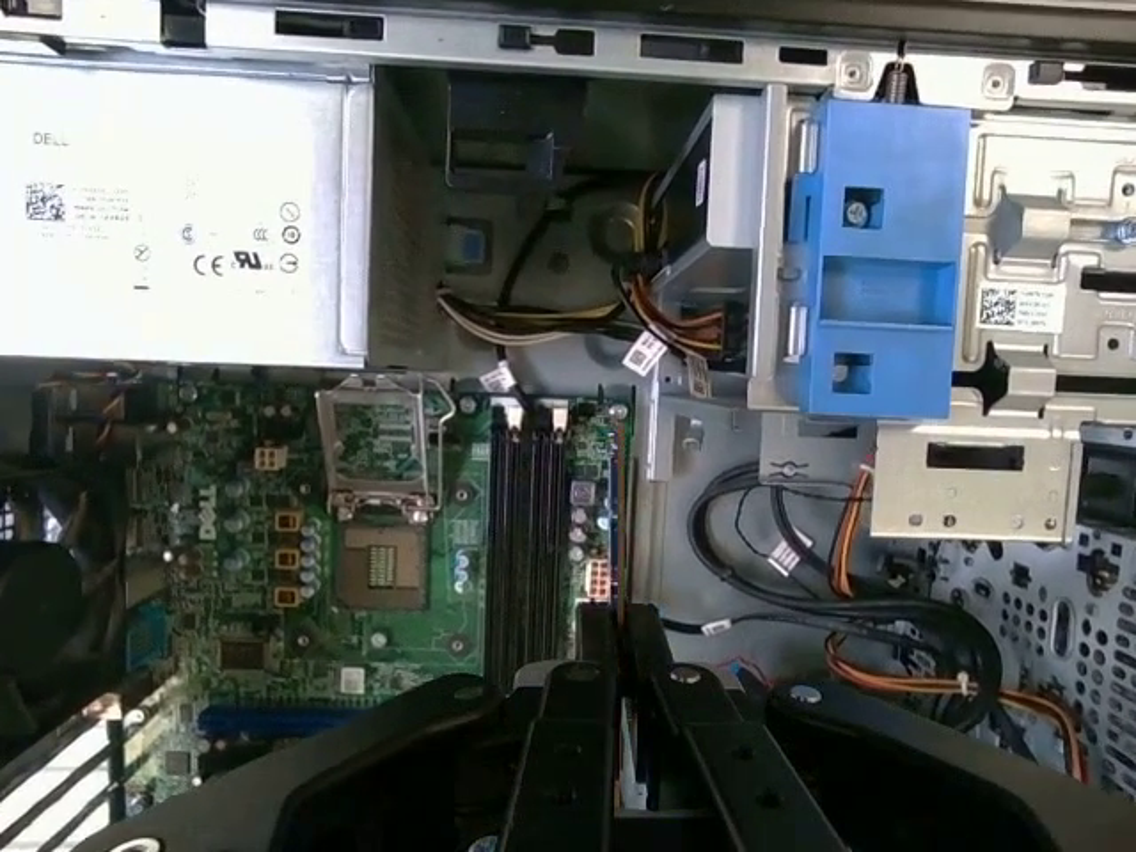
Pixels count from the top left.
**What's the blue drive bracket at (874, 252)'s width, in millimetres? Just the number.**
45

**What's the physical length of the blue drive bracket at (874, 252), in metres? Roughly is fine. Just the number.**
0.08

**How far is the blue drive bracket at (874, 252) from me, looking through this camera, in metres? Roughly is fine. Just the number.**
0.18

